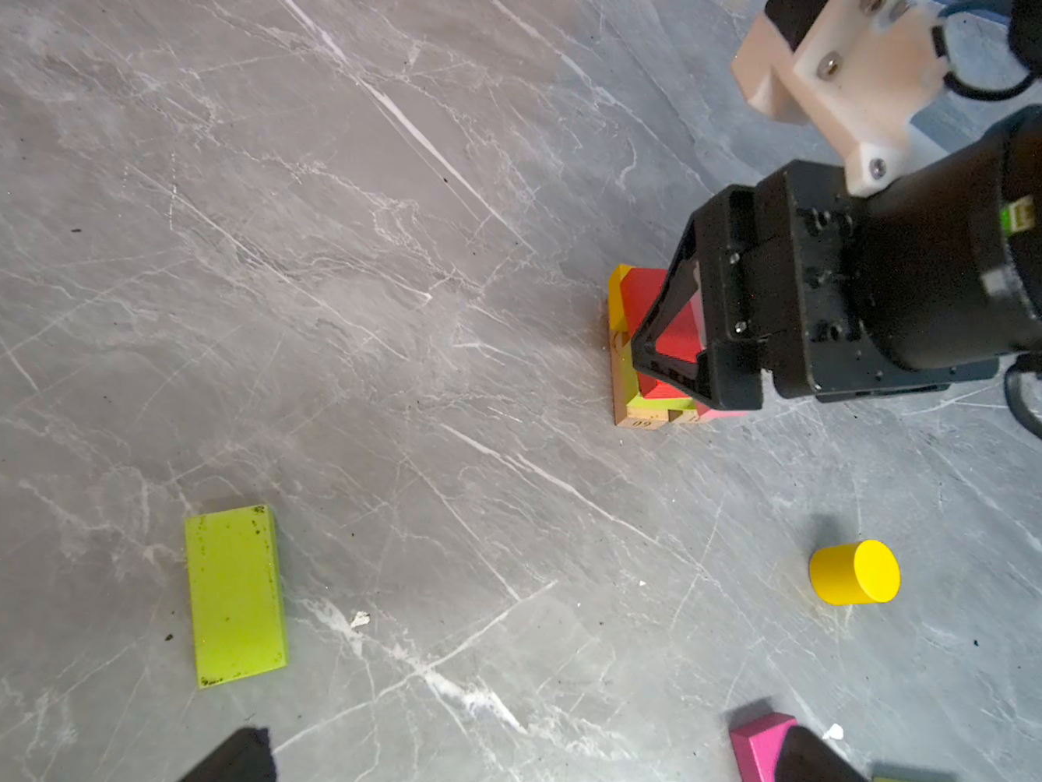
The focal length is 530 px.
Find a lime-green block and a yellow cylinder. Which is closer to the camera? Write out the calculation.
Lime-green block: at (229, 540), depth: about 20.6 cm
Yellow cylinder: at (857, 575), depth: about 26.8 cm
Depths: 20.6 < 26.8
Answer: lime-green block
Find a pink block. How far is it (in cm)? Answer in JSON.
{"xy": [758, 737], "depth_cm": 24.7}
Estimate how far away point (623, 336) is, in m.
0.28
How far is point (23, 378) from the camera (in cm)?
21.4
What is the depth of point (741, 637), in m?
0.27
